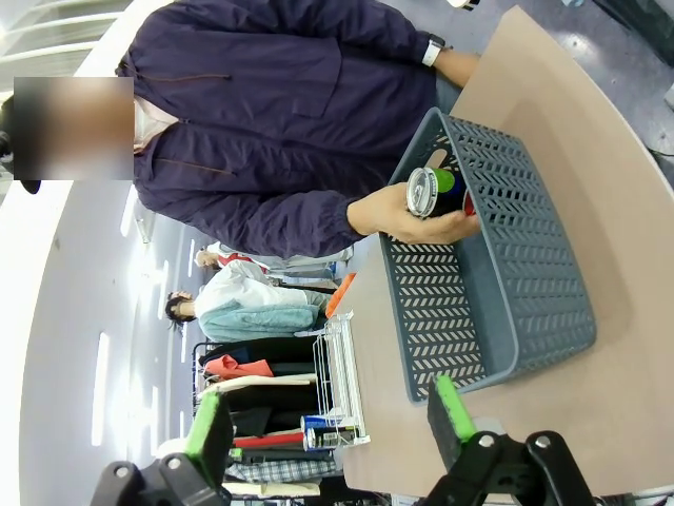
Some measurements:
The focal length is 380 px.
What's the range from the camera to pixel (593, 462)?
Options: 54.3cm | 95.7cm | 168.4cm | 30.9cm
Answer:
30.9cm
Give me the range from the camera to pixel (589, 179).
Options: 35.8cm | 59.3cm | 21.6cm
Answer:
35.8cm
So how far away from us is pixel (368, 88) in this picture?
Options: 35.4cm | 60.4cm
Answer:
60.4cm
